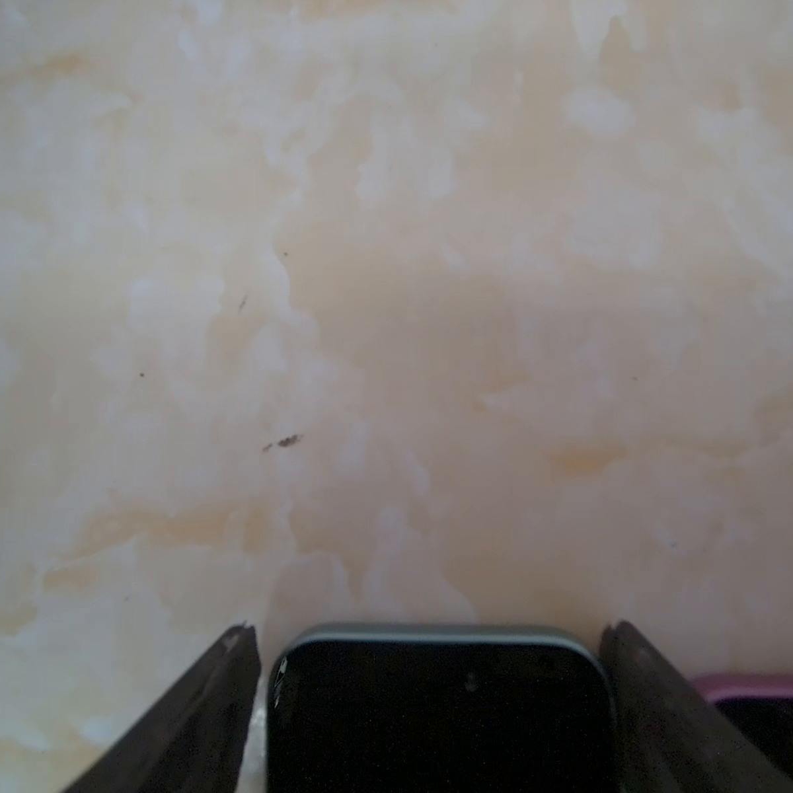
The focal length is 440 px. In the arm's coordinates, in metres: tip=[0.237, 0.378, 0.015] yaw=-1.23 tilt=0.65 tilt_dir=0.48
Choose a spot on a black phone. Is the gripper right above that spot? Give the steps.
Black phone: at (439, 708)
Going straight down, the gripper lands at: (419, 651)
Offset right in the image ≈ 0.004 m
Offset up in the image ≈ -0.010 m
Image right, in the arm's axes = (cos(yaw), sin(yaw)) = (cos(-1.23), sin(-1.23)) = (0.334, -0.942)
Image up, in the arm's axes = (-sin(yaw), cos(yaw)) = (0.942, 0.334)
Move = offset right · image right + offset up · image up = 0.004 · (0.334, -0.942) + (-0.010) · (0.942, 0.334) = (-0.008, -0.007) m
New position = tip + move = (0.237, 0.378) + (-0.008, -0.007) = (0.229, 0.371) m
Distance to move = √((-0.008)² + (-0.007)²) = 0.011 m
Lined up (within 0.02 m)? 0.011 < 0.02, so yes
